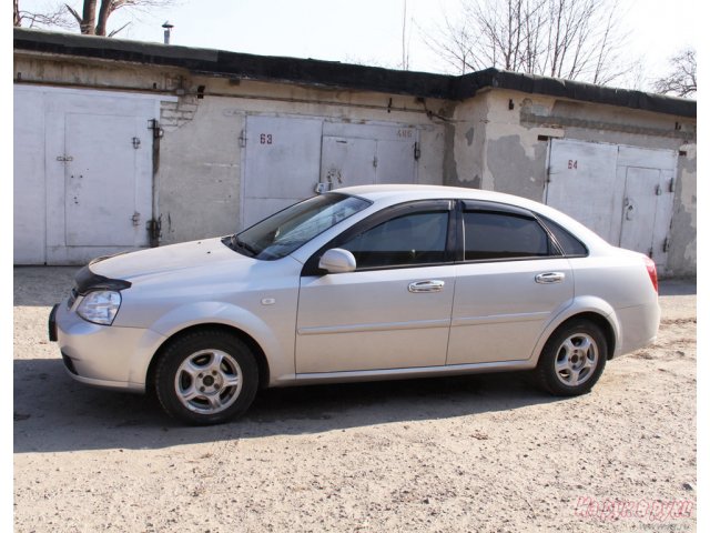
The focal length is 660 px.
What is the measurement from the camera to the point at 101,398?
493cm

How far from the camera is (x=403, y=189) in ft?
17.5

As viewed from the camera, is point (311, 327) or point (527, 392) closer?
point (311, 327)

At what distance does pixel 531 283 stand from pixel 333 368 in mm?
1702

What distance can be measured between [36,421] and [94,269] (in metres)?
1.10

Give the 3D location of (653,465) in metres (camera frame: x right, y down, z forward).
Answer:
(1.91, 1.27, 4.22)

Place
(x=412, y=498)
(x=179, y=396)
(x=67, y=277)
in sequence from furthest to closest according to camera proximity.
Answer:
(x=67, y=277) > (x=179, y=396) > (x=412, y=498)

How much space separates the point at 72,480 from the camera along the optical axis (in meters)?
3.64

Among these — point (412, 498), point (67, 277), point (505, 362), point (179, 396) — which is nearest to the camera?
point (412, 498)

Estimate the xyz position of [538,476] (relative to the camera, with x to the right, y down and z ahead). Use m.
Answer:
(1.11, 1.27, 3.98)

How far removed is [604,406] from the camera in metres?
5.28

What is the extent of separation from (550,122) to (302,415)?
25.8 ft

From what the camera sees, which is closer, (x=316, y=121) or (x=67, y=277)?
(x=67, y=277)

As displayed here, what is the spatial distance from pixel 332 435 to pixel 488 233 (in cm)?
200

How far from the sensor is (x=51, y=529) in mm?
3148

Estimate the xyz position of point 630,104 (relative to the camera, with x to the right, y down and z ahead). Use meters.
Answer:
(4.63, -2.71, 11.11)

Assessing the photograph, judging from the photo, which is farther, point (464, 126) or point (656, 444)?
point (464, 126)

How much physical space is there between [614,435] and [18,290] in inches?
273

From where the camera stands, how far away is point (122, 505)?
3402 mm

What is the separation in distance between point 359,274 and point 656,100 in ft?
28.9

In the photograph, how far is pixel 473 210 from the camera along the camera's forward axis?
5230 mm

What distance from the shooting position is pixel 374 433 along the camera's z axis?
450 cm

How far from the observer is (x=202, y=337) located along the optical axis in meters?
4.33
